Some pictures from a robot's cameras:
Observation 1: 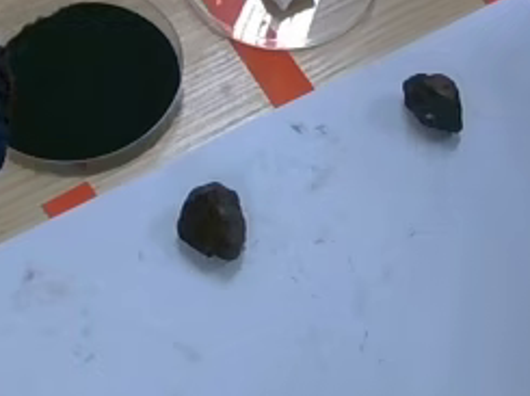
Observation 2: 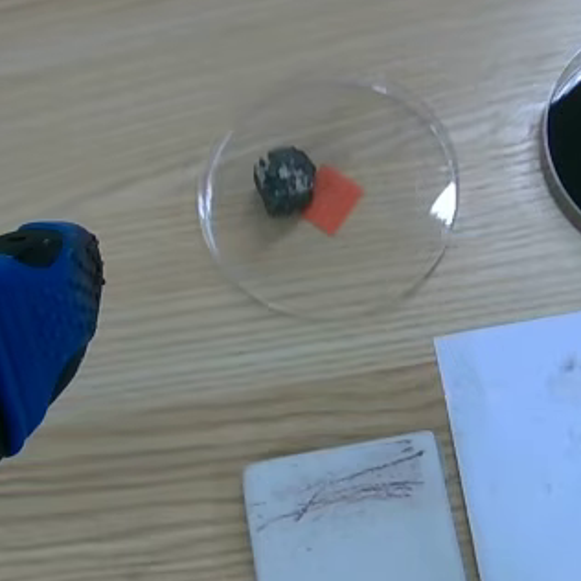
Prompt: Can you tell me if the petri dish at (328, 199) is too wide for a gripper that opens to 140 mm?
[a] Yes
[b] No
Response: b

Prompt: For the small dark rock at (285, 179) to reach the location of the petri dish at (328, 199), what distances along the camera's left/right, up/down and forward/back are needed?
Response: Right by 14 mm, then down by 5 mm, then forward by 21 mm

